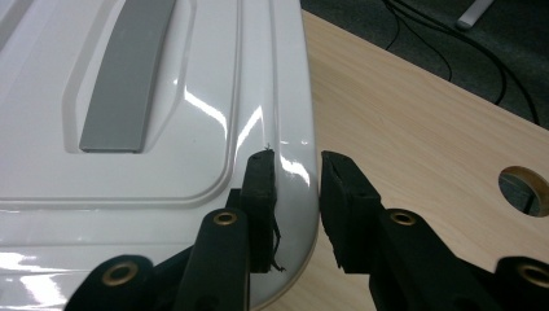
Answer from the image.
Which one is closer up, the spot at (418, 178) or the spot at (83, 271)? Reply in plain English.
The spot at (83, 271) sits closer.
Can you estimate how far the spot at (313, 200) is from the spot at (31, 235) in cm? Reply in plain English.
About 9.4 cm.
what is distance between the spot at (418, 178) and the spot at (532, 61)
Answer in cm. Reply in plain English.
Estimated: 148.2 cm.
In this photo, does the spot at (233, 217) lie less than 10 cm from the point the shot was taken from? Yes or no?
yes
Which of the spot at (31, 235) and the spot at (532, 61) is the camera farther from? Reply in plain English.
The spot at (532, 61) sits farther back.
